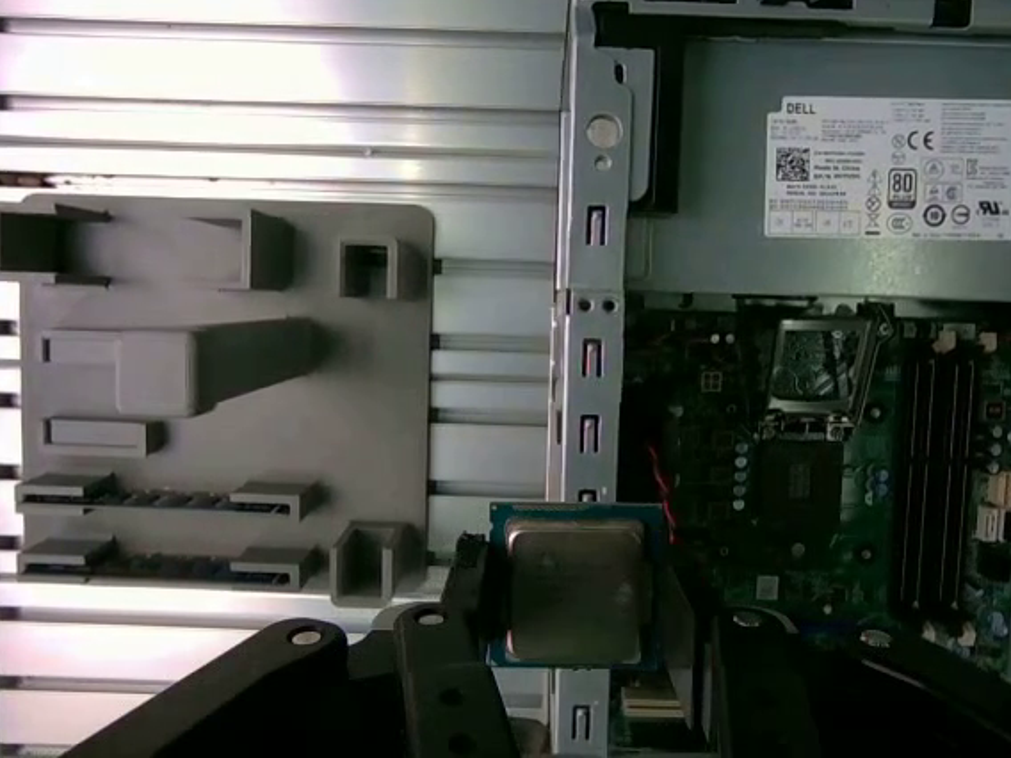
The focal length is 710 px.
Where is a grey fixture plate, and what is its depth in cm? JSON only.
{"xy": [212, 404], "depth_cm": 25.0}
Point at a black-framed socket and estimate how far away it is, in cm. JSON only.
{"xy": [816, 363], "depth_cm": 34.9}
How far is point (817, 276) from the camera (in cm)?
21.8
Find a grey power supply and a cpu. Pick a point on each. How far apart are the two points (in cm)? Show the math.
Grey power supply: at (869, 171), depth ≈ 21.5 cm
Cpu: at (575, 588), depth ≈ 15.4 cm
Offset in the image plane ≈ 14.1 cm
Depth offset = 21.5 - 15.4 = 6.1 cm
Total distance = √(offset in the image plane² + depth offset²) = √(14.1² + 6.1²) = 15.4 cm
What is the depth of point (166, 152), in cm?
37.3
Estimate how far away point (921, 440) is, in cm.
35.9
